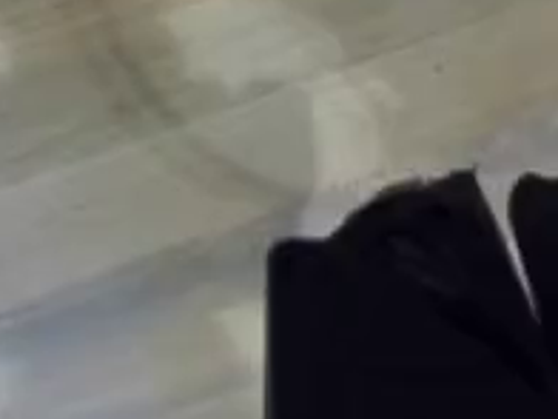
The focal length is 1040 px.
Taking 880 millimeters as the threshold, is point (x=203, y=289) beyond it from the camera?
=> No.
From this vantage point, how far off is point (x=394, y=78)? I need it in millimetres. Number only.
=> 437
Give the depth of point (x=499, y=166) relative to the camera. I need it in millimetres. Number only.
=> 457
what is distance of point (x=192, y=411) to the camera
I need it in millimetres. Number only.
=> 434
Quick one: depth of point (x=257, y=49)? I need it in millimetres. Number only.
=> 417
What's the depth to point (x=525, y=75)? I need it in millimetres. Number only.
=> 454
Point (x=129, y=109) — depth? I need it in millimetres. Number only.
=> 406
